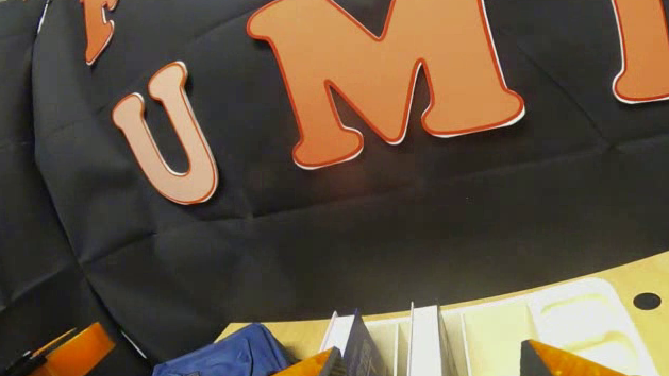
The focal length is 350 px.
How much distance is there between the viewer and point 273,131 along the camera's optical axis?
1.933ft

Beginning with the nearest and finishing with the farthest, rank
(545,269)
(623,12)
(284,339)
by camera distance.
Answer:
1. (623,12)
2. (545,269)
3. (284,339)

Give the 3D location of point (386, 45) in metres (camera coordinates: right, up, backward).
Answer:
(0.068, 0.246, -0.473)

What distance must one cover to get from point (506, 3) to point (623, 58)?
0.732ft

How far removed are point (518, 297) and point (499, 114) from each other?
31.3 centimetres

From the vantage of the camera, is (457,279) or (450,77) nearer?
(450,77)

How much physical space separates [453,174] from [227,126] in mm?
419

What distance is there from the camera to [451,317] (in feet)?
1.305

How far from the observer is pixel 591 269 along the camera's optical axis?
21.50 inches

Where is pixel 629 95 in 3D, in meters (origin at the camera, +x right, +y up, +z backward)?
(0.470, 0.190, -0.390)

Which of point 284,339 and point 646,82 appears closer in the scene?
point 646,82

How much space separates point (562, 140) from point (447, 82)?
8.71 inches

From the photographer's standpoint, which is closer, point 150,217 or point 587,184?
point 587,184

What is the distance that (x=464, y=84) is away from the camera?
468mm

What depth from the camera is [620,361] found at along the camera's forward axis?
0.219 metres

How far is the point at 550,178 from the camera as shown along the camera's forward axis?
19.52 inches

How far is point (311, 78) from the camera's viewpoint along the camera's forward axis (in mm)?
527

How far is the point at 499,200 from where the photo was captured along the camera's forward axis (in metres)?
0.537

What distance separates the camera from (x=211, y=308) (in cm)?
87.0

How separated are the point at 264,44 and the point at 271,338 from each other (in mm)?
585

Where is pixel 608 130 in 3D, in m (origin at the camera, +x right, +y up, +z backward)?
(0.447, 0.121, -0.428)

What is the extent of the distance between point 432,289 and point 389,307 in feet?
0.366

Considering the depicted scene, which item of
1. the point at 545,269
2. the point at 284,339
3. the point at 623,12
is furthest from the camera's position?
the point at 284,339
